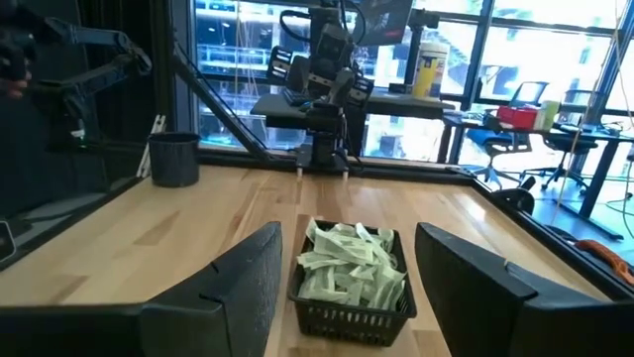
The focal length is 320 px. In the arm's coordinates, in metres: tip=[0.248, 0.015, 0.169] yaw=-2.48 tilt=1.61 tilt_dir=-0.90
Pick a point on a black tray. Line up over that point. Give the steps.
Black tray: pixel (370, 326)
Where the gripper would land: below the picture
Error right in the picture ≈ 0.047 m
Error up in the picture ≈ 0.134 m
Picture right, in the arm's axes = (cos(yaw), sin(yaw)) = (cos(-2.48), sin(-2.48)) = (-0.789, -0.614)
Picture up, in the arm's axes = (-sin(yaw), cos(yaw)) = (0.614, -0.789)
Move = error right · picture right + error up · picture up = 0.047 · (-0.789, -0.614) + 0.134 · (0.614, -0.789) = (0.045, -0.135) m
Target = tip + move = (0.248, 0.015) + (0.045, -0.135) = (0.293, -0.120) m
Length of the move = √(0.045² + (-0.135)²) = 0.142 m
Lined up before the move (within 0.02 m)? 0.142 ≥ 0.02, so no
